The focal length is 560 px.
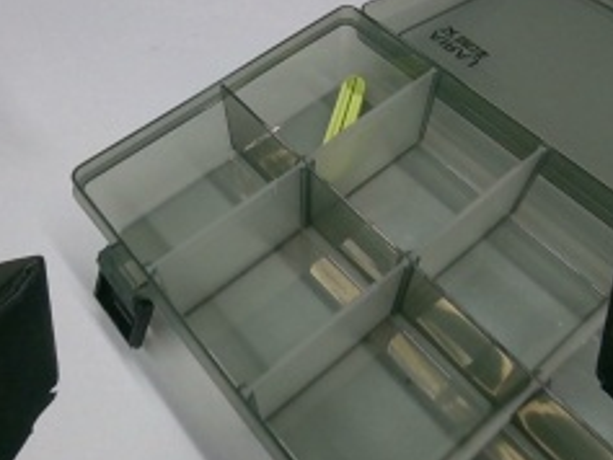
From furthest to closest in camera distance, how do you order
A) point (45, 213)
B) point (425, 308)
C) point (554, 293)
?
point (45, 213) > point (554, 293) > point (425, 308)

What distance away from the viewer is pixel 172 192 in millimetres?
231

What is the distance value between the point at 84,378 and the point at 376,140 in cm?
13.7

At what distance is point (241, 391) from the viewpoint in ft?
0.490

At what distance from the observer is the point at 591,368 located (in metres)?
0.191

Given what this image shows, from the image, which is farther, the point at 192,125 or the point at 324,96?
the point at 324,96

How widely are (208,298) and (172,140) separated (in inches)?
2.39

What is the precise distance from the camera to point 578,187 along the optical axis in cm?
18.8

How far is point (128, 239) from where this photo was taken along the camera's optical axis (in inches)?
8.73

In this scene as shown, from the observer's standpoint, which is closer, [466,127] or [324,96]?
[466,127]

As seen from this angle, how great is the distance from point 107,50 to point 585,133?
0.224 meters

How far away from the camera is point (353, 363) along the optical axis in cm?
19.4

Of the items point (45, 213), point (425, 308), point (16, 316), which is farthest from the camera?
point (45, 213)

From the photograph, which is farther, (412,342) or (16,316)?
(412,342)

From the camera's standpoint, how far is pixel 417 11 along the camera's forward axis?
260 mm

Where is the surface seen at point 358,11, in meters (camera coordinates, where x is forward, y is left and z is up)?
(0.226, -0.020, 0.087)

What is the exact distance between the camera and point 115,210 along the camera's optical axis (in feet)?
0.700

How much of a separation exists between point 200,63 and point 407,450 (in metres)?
0.196

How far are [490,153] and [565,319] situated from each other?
67mm

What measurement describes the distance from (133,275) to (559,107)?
188 millimetres

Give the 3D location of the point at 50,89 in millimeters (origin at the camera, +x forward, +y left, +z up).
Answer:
(266, 124, 68)

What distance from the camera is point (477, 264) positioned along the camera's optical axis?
0.212 m

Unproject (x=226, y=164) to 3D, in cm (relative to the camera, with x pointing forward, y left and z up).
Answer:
(23.9, 3.4, 2.8)
